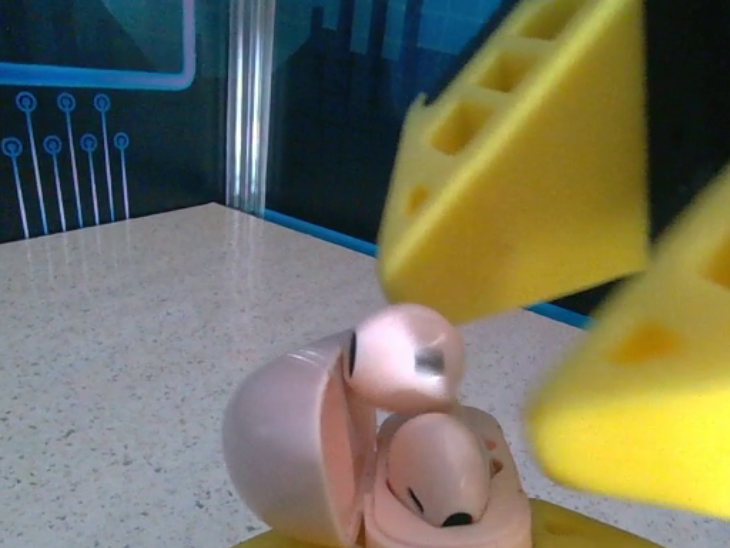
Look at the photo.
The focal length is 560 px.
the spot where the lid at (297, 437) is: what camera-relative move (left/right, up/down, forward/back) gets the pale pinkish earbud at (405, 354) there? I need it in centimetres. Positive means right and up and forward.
(-1.1, -0.8, -1.2)

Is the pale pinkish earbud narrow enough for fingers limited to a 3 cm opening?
yes

